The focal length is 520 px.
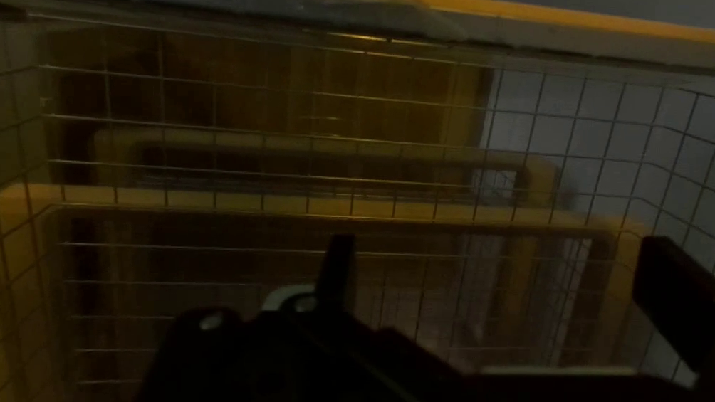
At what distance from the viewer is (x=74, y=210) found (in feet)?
1.561

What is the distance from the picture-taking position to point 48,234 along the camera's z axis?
48.3cm

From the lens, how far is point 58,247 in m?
0.489

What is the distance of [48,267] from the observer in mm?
491

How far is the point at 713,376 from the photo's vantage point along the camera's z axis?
0.272 feet

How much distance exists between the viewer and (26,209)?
47.4 cm

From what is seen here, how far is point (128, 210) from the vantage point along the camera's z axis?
1.573 ft
